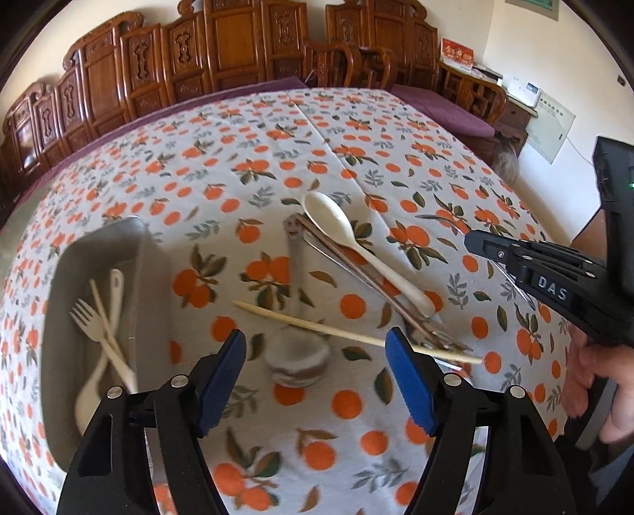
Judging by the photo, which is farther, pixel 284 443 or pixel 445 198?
pixel 445 198

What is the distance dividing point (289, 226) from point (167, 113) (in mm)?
998

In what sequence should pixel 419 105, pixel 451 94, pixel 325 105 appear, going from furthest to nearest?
pixel 451 94 > pixel 419 105 > pixel 325 105

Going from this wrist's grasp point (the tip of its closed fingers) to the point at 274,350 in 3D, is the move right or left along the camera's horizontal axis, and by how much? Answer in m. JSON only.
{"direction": "left", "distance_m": 0.030}

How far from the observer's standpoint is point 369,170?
0.287 meters

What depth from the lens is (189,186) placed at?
0.264m

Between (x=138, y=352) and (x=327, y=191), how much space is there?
233 mm

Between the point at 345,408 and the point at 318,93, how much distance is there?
2.009ft

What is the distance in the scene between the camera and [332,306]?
0.186 metres

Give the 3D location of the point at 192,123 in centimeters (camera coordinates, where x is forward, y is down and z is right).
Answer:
(38.2, -29.5, -25.2)

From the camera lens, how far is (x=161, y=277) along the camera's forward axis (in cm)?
17.2

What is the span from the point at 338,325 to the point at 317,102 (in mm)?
475

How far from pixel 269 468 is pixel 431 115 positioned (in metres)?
1.014

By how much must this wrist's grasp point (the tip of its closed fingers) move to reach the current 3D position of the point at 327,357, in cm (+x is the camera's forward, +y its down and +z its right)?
(3.3, 2.7, 0.8)

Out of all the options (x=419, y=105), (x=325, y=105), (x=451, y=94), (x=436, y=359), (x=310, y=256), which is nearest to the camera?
(x=436, y=359)

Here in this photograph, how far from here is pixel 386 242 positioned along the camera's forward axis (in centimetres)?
22.2

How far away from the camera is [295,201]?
24.8 centimetres

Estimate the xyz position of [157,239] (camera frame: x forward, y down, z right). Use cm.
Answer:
(21.6, -3.1, -16.8)

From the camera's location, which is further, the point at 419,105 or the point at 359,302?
the point at 419,105

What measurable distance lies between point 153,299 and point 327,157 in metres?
0.266

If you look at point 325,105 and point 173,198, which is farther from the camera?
point 325,105

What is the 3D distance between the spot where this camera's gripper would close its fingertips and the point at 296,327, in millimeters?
47

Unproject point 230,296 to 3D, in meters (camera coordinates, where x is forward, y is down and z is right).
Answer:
(0.187, 0.021, -0.069)

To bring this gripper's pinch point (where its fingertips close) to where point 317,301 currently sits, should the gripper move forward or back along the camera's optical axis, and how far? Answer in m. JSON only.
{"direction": "forward", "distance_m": 0.057}

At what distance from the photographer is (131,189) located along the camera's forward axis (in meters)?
0.266

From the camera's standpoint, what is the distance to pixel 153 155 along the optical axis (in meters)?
0.317

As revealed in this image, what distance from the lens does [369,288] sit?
0.640 feet
